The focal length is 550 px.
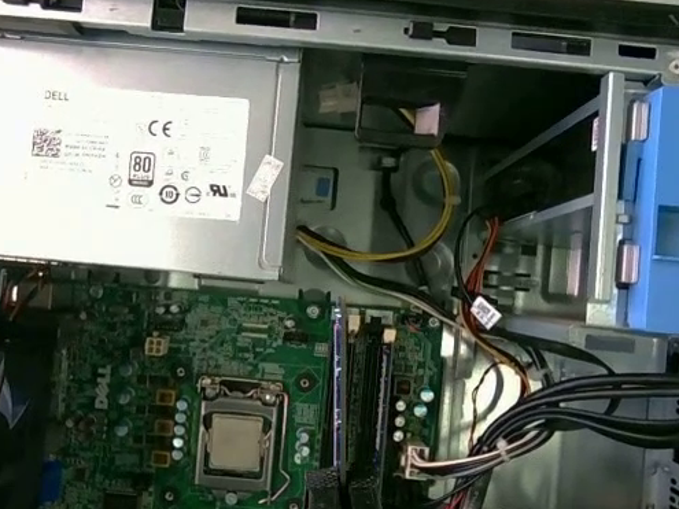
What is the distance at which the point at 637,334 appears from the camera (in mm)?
193

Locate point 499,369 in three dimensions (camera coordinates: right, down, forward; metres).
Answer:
(0.098, 0.071, 0.336)

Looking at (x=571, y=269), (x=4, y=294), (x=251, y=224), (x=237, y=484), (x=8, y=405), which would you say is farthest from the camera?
(x=571, y=269)

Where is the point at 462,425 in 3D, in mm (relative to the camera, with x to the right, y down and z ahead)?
(75, 104, 331)

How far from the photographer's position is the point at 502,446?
0.859ft

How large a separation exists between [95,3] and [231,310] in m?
0.188

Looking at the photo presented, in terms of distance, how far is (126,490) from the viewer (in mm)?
313

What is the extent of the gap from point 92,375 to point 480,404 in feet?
0.776

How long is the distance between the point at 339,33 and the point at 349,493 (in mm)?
142

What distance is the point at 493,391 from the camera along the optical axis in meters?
0.335

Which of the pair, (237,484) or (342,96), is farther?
(237,484)

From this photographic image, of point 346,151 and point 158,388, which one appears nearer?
point 158,388

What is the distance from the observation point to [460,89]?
0.637 ft

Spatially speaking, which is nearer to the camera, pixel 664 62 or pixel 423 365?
pixel 664 62

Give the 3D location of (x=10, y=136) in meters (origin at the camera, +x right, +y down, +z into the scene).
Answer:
(-0.115, -0.041, 0.184)

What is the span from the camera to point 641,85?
19.4 centimetres

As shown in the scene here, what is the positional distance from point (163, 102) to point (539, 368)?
0.736 ft

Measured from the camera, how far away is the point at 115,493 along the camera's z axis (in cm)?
31.1

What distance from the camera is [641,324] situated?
0.181 meters

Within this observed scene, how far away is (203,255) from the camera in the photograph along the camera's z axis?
18.5cm

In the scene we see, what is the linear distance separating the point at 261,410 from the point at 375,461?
0.073 m

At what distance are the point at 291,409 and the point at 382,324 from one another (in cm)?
7.4

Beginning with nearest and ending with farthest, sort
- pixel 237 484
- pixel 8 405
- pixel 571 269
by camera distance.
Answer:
pixel 8 405
pixel 237 484
pixel 571 269
